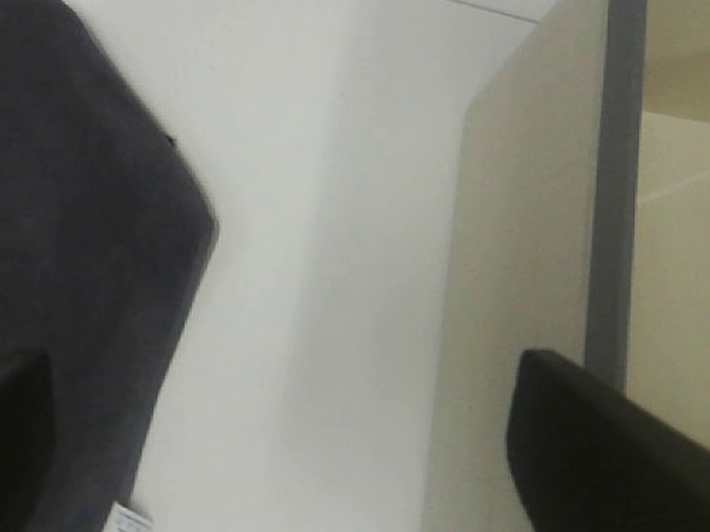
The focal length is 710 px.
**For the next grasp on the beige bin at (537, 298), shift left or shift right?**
Right.

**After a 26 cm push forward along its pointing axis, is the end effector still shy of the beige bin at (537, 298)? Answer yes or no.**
No.

